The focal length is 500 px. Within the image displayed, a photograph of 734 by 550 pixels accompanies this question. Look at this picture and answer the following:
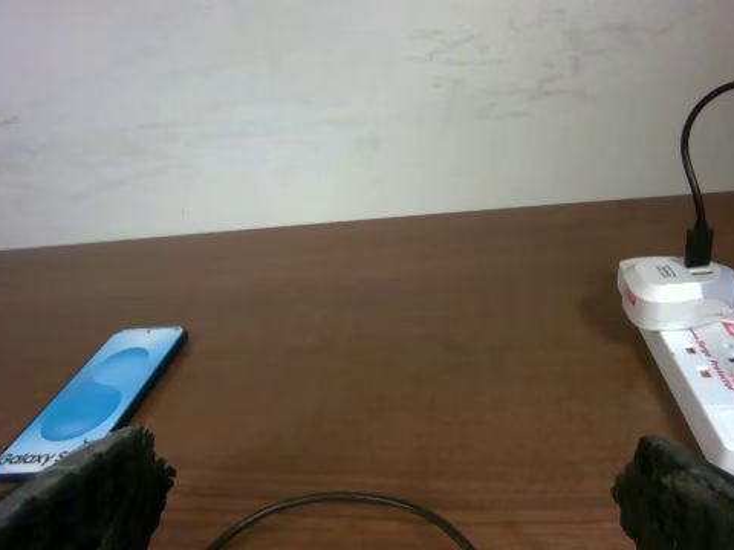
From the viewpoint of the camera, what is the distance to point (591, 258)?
47.6 centimetres

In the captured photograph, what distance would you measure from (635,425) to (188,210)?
22.86 inches

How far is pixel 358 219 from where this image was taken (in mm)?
647

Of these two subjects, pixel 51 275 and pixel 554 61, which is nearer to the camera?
pixel 554 61

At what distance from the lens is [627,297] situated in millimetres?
341

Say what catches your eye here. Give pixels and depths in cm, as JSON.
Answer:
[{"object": "plain white wall", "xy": [294, 107], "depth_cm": 58.7}]

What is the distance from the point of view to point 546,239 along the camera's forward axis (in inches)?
20.69

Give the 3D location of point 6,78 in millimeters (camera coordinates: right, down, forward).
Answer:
(-433, -237, 619)

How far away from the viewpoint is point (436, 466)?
11.60 inches

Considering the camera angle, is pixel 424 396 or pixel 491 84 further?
pixel 491 84

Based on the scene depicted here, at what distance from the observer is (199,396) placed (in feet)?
1.27

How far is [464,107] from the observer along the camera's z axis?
22.04 inches

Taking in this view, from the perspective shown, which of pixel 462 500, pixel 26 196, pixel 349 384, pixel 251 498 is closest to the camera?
pixel 462 500

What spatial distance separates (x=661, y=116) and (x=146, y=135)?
0.61 m

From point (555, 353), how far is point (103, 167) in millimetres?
599

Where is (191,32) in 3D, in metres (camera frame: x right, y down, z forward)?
(-0.195, -0.271, 0.562)

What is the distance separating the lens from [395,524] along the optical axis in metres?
0.27

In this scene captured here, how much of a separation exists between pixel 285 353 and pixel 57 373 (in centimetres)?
20.4
